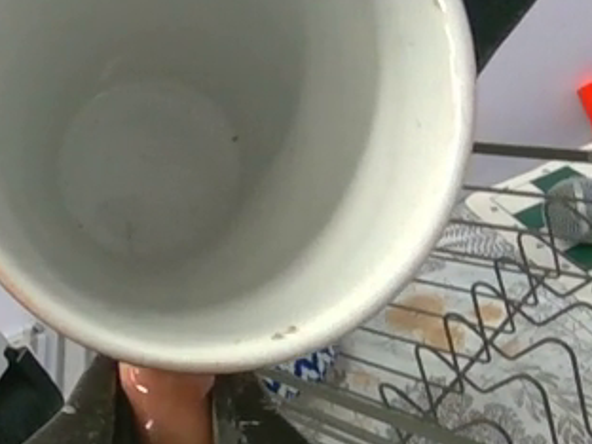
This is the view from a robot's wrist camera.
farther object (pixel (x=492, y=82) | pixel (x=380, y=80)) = pixel (x=492, y=82)
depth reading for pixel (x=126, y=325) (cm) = 10.1
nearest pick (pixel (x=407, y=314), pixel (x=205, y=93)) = pixel (x=205, y=93)
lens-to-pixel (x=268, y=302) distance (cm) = 11.9
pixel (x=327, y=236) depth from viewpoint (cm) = 12.9
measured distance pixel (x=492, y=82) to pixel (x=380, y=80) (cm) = 73.3
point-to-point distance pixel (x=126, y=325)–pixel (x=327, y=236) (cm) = 3.9
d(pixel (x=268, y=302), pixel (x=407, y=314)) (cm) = 54.9
